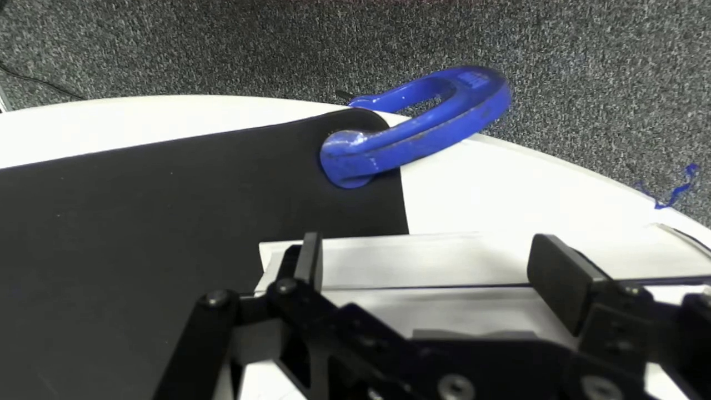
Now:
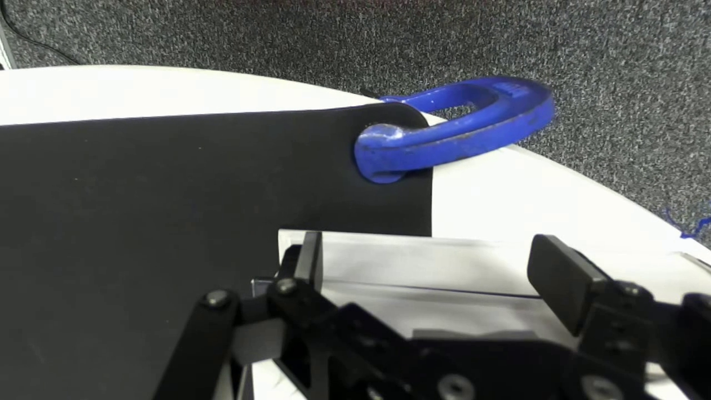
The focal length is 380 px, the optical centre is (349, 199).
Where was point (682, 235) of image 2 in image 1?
[656, 206]
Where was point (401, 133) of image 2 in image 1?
[362, 138]
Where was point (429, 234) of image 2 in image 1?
[407, 232]
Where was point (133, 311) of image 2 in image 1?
[132, 336]
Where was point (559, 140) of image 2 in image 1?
[552, 114]
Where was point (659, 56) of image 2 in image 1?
[645, 18]
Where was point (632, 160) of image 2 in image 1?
[629, 126]
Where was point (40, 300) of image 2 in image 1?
[42, 334]
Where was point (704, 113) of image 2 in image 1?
[697, 70]
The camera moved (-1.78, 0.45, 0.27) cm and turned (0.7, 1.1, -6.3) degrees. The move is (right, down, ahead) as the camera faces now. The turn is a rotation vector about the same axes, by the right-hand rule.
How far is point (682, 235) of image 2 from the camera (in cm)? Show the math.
Same point in image 1: (656, 206)
Lens distortion: small
Without the rotation = (656, 206) rotated by (-0.7, -1.1, 6.3) degrees = (642, 243)
Disparity in x = 642 - 682 = -40 px
Pixels from centre = 642 - 349 = 293 px
Depth = (focal length * move right - pixels from centre * move ahead) / disparity = (380 * (-1.78) - 293 * 0.27) / (-40) = (-676.4 - 79.11) / (-40) = -755.51 / (-40) = 18.9 cm
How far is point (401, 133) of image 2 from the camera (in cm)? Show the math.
Same point in image 1: (362, 138)
Lens distortion: small
Without the rotation = (362, 138) rotated by (-0.7, -1.1, 6.3) degrees = (361, 144)
Disparity in x = 361 - 401 = -40 px
Pixels from centre = 361 - 349 = 12 px
Depth = (focal length * move right - pixels from centre * move ahead) / disparity = (380 * (-1.78) - 12 * 0.27) / (-40) = (-676.4 - 3.24) / (-40) = -679.64 / (-40) = 17.0 cm
